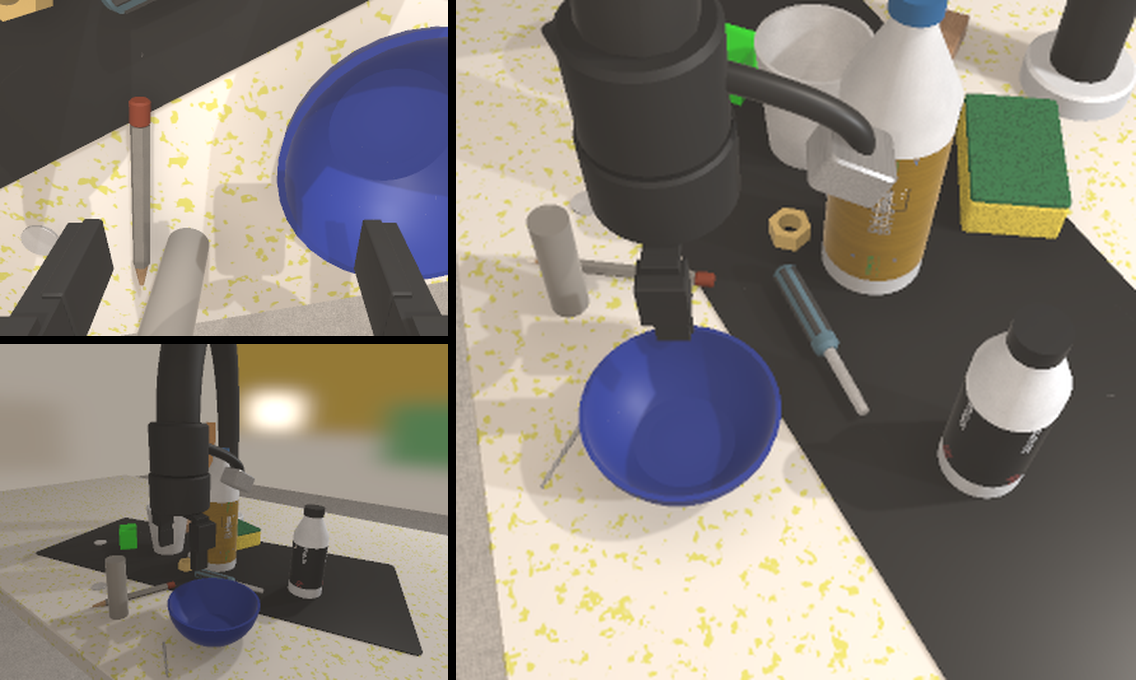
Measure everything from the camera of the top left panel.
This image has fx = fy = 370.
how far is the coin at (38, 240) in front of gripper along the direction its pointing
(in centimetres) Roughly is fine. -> 8
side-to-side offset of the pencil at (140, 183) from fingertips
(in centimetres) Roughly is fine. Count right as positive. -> -5
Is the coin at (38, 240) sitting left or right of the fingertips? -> left
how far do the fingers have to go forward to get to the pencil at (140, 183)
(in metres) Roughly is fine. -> 0.07
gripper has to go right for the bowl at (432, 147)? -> Yes.
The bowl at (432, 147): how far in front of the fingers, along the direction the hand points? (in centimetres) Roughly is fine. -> 7
